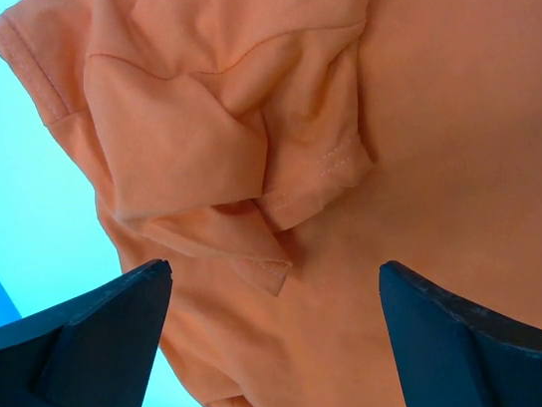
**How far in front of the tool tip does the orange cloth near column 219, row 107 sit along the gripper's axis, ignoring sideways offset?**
Approx. 66 millimetres.

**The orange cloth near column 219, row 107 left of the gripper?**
Yep

